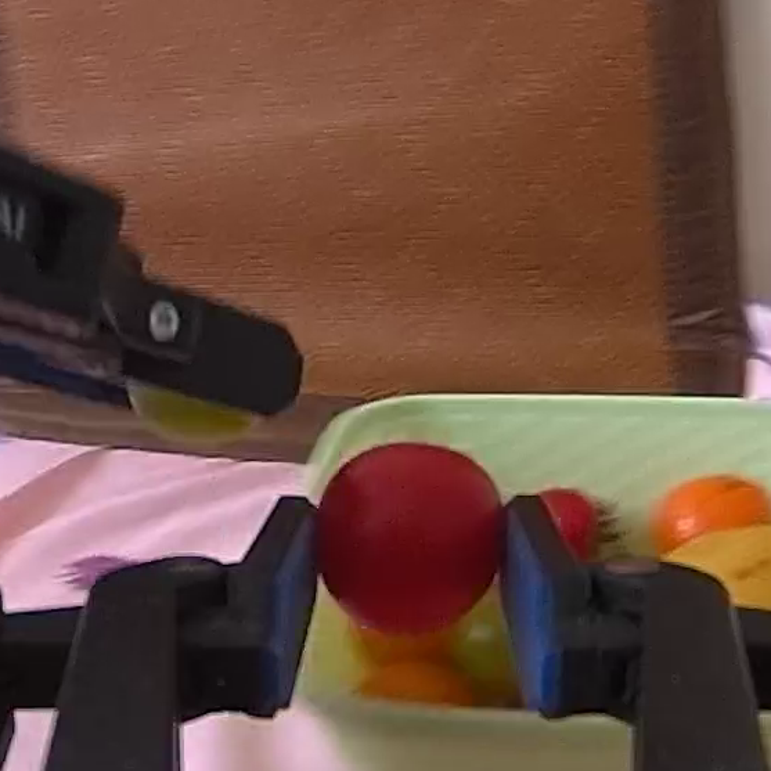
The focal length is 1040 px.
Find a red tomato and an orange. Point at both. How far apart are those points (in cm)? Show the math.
Red tomato: at (409, 515), depth ≈ 12.8 cm
Orange: at (716, 503), depth ≈ 29.6 cm
Difference in the image plane ≈ 10.1 cm
Depth difference = 29.6 - 12.8 = 16.8 cm
Distance = √(difference in the image plane² + depth difference²) = √(10.1² + 16.8²) = 19.6 cm
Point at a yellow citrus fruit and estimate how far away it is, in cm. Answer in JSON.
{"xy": [770, 565], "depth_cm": 19.4}
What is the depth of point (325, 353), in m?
0.488
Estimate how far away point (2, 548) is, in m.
0.328
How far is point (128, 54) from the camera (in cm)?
49.0
